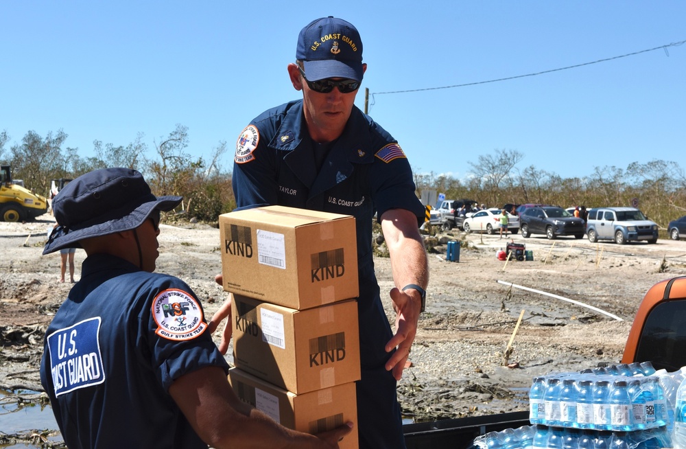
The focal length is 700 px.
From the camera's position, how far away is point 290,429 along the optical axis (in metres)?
2.15

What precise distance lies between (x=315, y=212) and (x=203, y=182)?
30.8m

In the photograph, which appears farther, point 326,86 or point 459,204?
point 459,204

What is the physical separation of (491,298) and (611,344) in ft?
15.7

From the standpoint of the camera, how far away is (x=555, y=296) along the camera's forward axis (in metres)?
14.4

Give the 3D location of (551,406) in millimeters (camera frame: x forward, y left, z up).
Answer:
(3230, -964, -843)

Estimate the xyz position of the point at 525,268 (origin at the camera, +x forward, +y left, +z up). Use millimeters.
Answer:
(20203, -5274, -1281)

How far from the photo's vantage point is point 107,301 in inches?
76.8

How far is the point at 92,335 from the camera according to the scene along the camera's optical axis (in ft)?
6.38

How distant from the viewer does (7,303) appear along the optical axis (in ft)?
39.0

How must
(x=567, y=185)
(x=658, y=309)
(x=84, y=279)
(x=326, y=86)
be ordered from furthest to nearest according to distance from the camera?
1. (x=567, y=185)
2. (x=658, y=309)
3. (x=326, y=86)
4. (x=84, y=279)

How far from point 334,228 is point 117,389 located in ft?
2.63

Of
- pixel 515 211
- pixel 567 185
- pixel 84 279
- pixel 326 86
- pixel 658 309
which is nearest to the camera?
pixel 84 279

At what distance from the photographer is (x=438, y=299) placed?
13.9 meters

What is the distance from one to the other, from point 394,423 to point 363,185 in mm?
1018

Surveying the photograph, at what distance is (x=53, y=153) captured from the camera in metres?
47.0

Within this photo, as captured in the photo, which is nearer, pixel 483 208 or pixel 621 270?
pixel 621 270

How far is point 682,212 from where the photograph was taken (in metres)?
39.8

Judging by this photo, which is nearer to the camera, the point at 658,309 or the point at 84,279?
the point at 84,279

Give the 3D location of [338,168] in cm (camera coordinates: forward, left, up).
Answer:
(294, 2, 24)

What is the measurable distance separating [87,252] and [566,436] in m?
2.27

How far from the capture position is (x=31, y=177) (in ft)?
145

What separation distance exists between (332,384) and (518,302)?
474 inches
